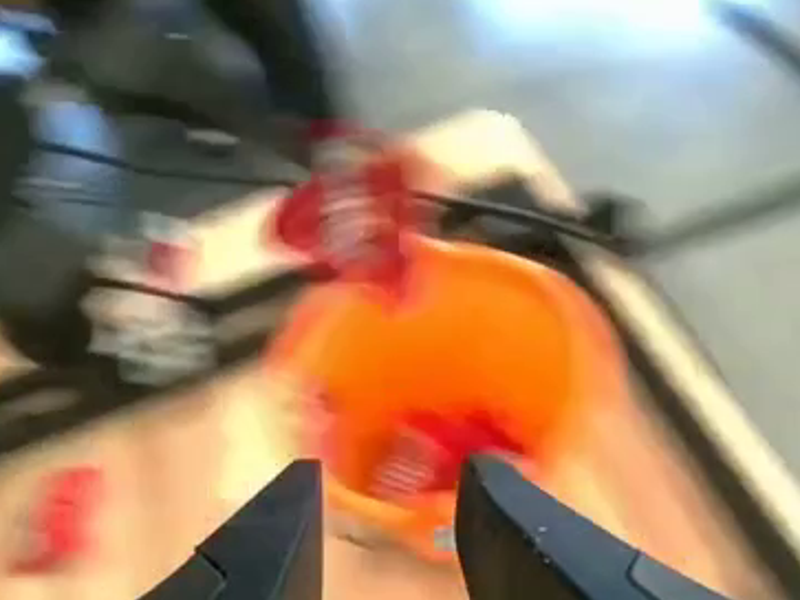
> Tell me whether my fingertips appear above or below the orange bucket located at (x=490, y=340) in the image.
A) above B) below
B) below
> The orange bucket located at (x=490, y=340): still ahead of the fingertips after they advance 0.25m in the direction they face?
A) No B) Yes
B) Yes
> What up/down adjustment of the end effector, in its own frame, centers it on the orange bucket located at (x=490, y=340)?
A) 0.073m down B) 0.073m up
A) 0.073m down
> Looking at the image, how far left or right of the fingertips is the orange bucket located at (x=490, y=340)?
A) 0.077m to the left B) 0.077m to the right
B) 0.077m to the right
